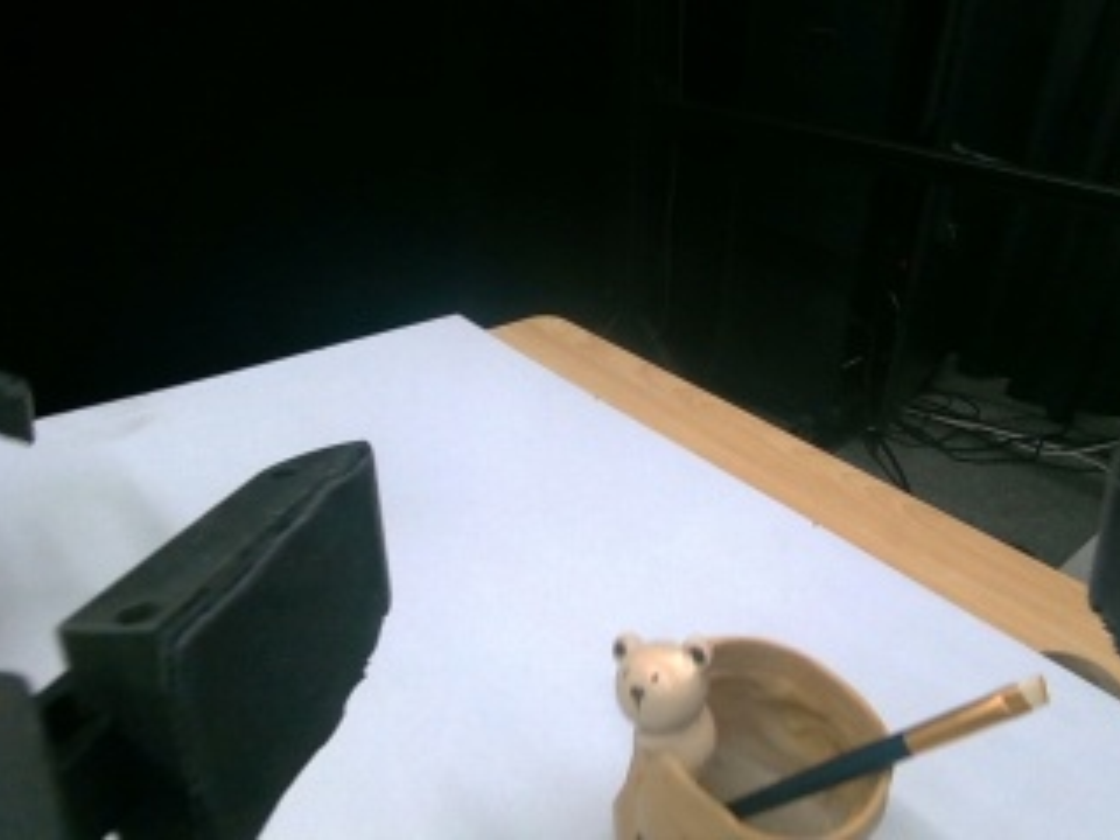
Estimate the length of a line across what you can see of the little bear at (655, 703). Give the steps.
Real size ≈ 2.4 cm
Opposite edges: (621, 706), (705, 699)
Apparent size = √((705 - 621)² + (706 - 699)²) = 84 px
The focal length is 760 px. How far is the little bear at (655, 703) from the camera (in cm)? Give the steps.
Distance from the camera = focal length · real size / apparent size = 760 · 2.4 / 84 = 21.7 cm
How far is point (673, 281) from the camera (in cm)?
164.2
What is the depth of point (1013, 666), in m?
0.36
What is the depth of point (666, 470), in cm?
49.4
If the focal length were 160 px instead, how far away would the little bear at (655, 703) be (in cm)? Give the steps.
Distance from the camera = focal length · real size / apparent size = 160 · 2.4 / 84 = 4.6 cm
